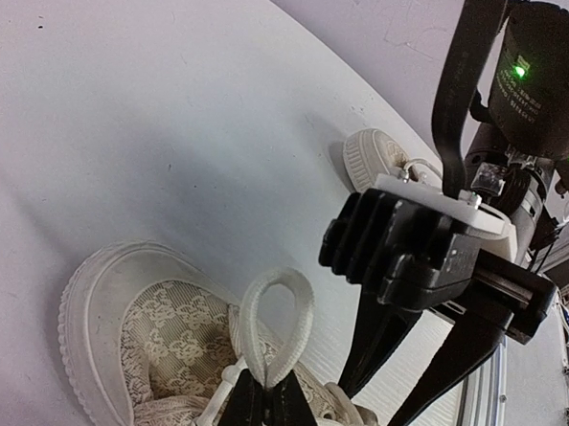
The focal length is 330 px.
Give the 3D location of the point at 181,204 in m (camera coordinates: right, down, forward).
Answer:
(-0.072, -0.006, 0.221)

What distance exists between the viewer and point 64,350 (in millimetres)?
112

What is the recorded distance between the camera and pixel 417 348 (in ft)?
0.933

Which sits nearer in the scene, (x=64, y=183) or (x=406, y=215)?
(x=406, y=215)

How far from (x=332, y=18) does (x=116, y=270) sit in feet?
2.045

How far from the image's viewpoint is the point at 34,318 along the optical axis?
0.129 metres

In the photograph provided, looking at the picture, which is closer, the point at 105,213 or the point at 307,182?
the point at 105,213

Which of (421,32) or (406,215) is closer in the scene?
(406,215)

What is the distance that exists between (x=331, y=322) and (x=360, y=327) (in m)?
0.096

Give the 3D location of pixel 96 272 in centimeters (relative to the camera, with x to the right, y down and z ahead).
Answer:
(-7.9, 2.5, 12.0)

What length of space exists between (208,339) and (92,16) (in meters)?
0.341

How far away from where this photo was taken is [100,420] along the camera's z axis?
105 mm

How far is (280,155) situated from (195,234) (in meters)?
0.132

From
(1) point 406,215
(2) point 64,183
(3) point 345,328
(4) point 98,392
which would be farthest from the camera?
(3) point 345,328

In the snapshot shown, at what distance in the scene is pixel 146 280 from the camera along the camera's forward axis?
0.424ft

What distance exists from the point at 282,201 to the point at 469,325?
0.190 meters

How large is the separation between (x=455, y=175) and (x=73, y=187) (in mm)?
206

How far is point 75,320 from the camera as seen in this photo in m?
0.110

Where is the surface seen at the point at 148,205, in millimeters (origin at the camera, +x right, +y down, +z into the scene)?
(-91, -5, 205)

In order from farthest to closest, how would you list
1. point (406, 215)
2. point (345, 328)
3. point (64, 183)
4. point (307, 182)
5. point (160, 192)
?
1. point (307, 182)
2. point (345, 328)
3. point (160, 192)
4. point (64, 183)
5. point (406, 215)

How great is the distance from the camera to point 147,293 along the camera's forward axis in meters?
0.129

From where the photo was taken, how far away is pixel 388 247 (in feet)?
0.239

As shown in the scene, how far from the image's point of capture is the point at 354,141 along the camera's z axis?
0.348m
